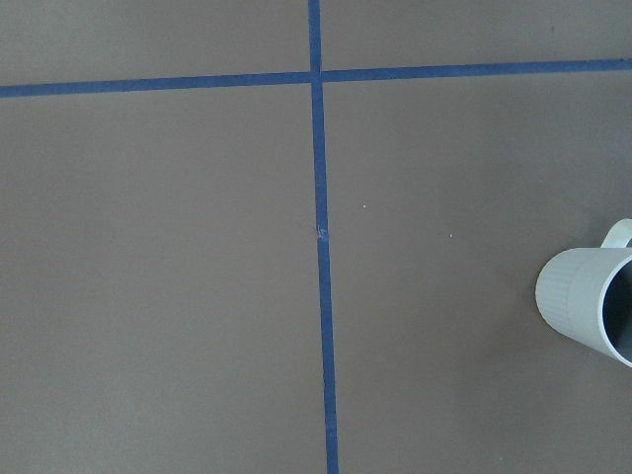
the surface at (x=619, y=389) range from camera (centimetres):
39.6
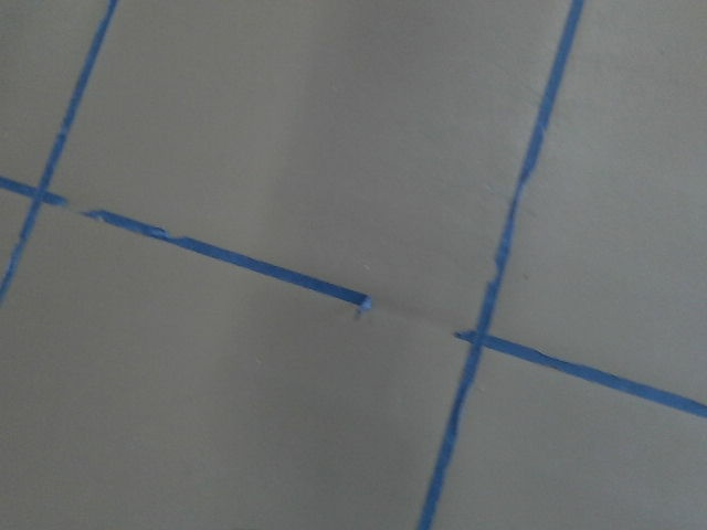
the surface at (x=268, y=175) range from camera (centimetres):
45.5
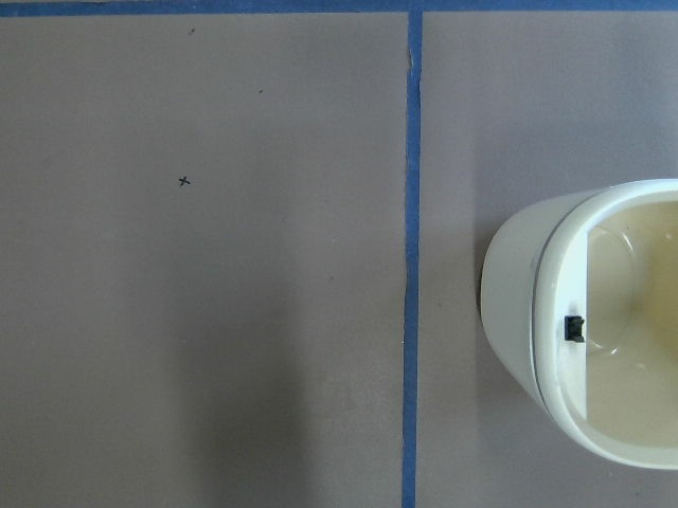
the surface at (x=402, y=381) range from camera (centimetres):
36.0
